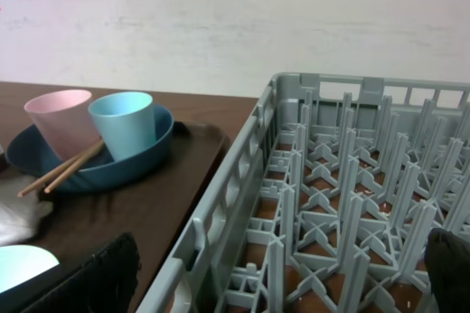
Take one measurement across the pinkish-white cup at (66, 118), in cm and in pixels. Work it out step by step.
Actual span: about 7.1 cm
Edges: (42, 135), (91, 102)
Span in the image = sqrt((91 - 42)^2 + (135 - 102)^2) = 59 px
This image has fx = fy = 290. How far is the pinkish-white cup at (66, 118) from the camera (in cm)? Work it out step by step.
Depth = focal length * actual span / span in the image = 290 * 7.1 / 59 = 34.9 cm
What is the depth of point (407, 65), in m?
0.541
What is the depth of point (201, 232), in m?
0.193
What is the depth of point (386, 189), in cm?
34.5
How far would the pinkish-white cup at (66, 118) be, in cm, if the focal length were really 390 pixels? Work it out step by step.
Depth = focal length * actual span / span in the image = 390 * 7.1 / 59 = 46.9 cm
